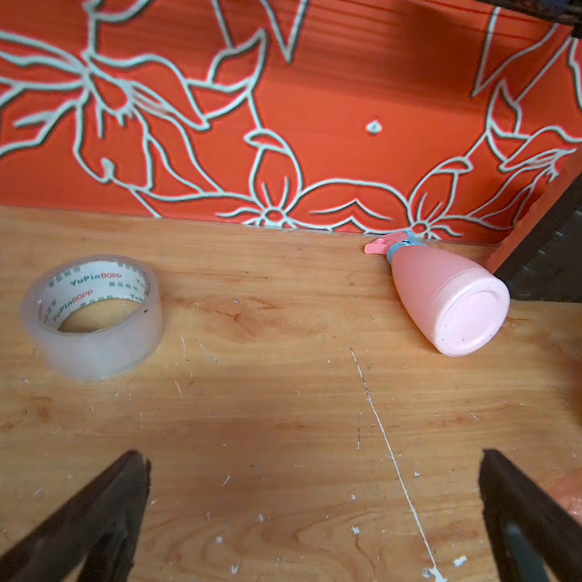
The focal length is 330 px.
the white tape roll near 97,354 fingertip range - 21.9 cm
